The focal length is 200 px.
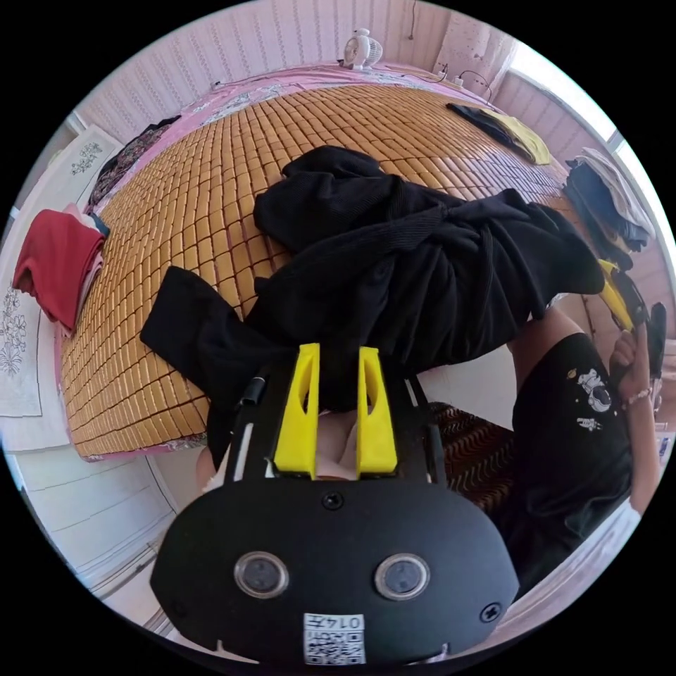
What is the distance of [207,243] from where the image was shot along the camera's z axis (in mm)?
252

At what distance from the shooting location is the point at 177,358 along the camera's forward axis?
0.729 ft

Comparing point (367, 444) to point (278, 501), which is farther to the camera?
point (367, 444)

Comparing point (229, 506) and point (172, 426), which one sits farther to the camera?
point (172, 426)

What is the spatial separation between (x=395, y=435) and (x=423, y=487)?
0.079 feet

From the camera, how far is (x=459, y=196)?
25.4 centimetres

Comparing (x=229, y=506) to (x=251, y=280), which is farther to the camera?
(x=251, y=280)

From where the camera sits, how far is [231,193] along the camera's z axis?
26.3 centimetres

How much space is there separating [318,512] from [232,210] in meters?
0.389

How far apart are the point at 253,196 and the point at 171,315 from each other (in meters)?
0.233

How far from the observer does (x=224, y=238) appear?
0.253 metres

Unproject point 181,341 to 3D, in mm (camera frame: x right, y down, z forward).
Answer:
(-224, -5, 225)

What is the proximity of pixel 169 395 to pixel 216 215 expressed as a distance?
304mm

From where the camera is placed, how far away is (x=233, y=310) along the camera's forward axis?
0.230 meters

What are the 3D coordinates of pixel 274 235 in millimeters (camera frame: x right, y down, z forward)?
(-89, -147, 233)

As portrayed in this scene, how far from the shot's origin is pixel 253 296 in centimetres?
24.0

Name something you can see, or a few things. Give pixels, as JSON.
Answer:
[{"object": "small white fan", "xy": [361, 48]}]

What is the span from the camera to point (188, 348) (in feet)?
0.729
